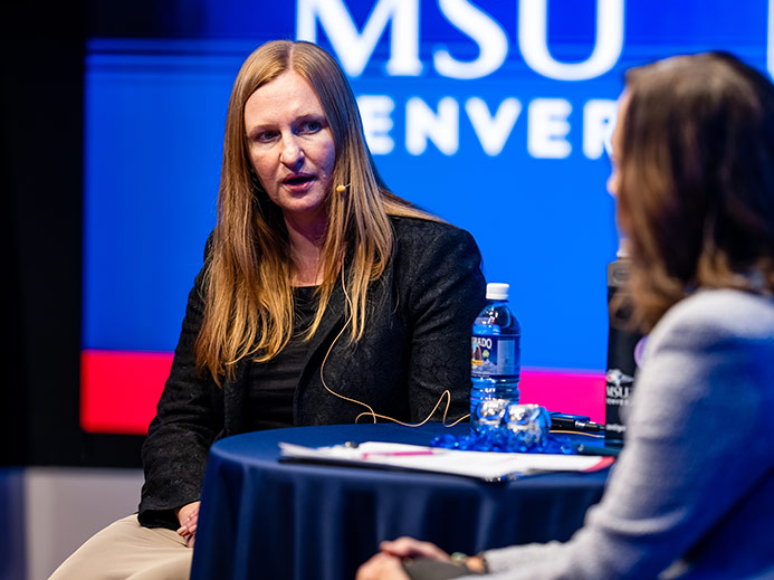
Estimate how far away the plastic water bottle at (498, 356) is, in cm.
508.3
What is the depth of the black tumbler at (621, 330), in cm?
486.1
